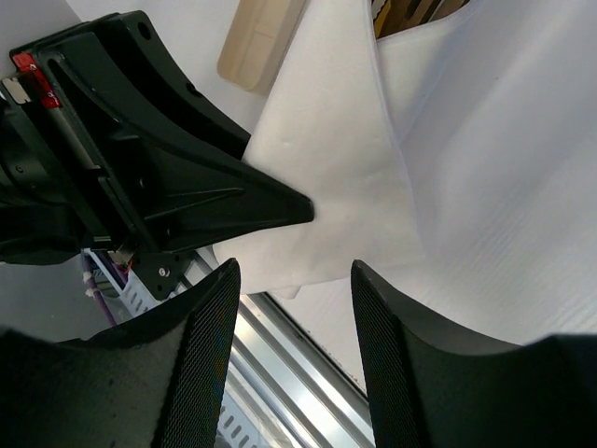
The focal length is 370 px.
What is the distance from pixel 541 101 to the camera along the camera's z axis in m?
0.22

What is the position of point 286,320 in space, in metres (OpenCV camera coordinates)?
(-0.011, 0.082, 0.310)

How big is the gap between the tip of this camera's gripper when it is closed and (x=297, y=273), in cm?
5.8

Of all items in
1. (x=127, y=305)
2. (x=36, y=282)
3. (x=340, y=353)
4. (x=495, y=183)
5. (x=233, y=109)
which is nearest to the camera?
(x=495, y=183)

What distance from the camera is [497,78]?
0.23 meters

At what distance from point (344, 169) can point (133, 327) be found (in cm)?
10.9

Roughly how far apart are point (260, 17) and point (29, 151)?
20.1cm

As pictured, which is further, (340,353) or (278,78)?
(340,353)

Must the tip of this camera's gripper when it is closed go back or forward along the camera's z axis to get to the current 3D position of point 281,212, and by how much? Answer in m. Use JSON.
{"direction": "forward", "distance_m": 0.029}

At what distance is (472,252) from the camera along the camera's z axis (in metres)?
0.24

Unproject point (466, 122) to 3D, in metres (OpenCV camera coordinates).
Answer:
(0.109, -0.066, 0.237)

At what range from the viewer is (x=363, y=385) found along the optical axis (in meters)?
0.28

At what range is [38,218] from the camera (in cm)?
26.5

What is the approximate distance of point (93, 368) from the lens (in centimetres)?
4.7

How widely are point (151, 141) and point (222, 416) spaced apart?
0.970 ft

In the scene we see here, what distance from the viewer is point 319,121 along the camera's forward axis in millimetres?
145

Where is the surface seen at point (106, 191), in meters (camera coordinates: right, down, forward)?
(-0.085, -0.014, 0.159)

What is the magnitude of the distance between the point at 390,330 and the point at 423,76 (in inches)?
3.89

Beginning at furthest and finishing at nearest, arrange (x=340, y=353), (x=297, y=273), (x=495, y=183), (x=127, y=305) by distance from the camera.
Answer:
(x=127, y=305) > (x=340, y=353) > (x=495, y=183) > (x=297, y=273)

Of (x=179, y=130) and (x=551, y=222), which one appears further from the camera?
(x=551, y=222)

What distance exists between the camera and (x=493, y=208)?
23.2cm

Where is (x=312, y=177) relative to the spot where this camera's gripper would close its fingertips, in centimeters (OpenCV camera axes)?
(0.9, -3.9, 1.7)

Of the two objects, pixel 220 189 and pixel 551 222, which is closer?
pixel 220 189

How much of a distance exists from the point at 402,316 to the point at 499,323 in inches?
7.22

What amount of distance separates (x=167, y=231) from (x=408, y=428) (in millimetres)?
148

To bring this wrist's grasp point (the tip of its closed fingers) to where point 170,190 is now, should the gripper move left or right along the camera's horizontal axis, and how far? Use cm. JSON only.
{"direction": "left", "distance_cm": 5.9}

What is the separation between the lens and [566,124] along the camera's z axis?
21.2cm
